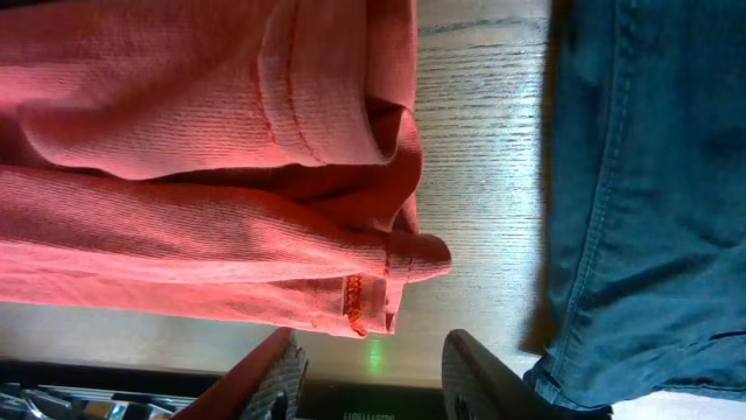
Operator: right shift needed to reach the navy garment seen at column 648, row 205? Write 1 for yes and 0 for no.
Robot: 1
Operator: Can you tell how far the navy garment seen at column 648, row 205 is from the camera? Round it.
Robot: 9cm
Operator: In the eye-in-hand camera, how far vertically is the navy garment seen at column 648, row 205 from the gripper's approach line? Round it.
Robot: Up by 4cm
